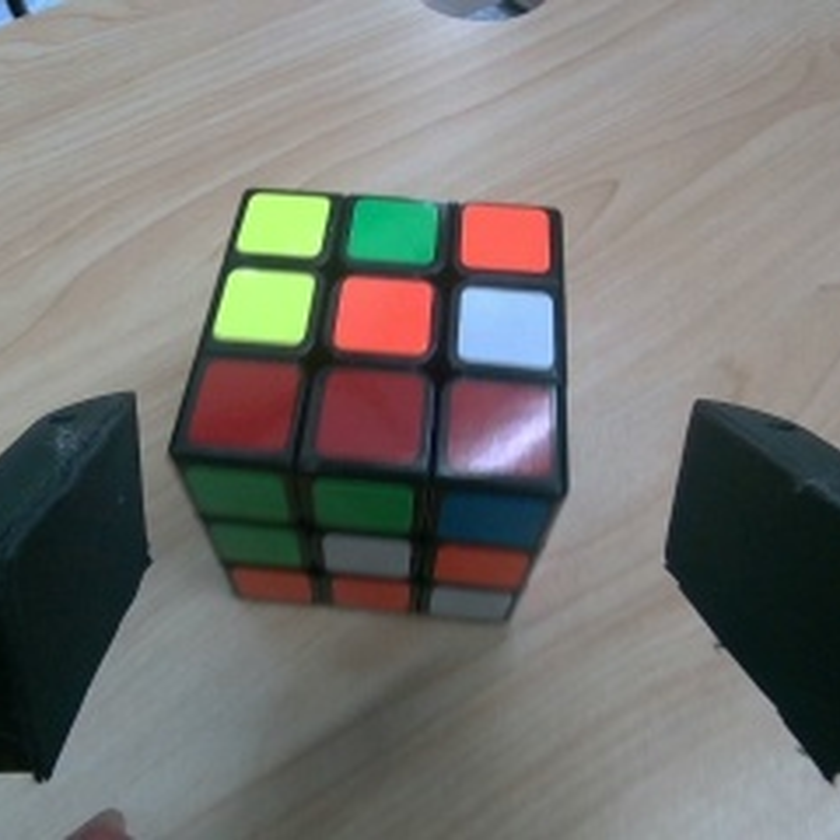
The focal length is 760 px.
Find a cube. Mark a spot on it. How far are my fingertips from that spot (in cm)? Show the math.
Where the fingertips would meet: pixel (404, 471), depth ~ 11.4 cm
Cube: pixel (379, 404), depth ~ 10.9 cm
Forward = object depth - fingertip depth = 10.9 - 11.4 = -0.5 cm
Right of the fingertips ~ -0.4 cm
Down from the fingertips ~ -1.0 cm
Total distance = sqrt(forward**2 + right**2 + down**2) = sqrt((-0.5)**2 + (-0.4)**2 + (-1.0)**2) = 1.2 cm
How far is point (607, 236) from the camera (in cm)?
20.3
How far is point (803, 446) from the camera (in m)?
0.085
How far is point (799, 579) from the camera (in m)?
0.078
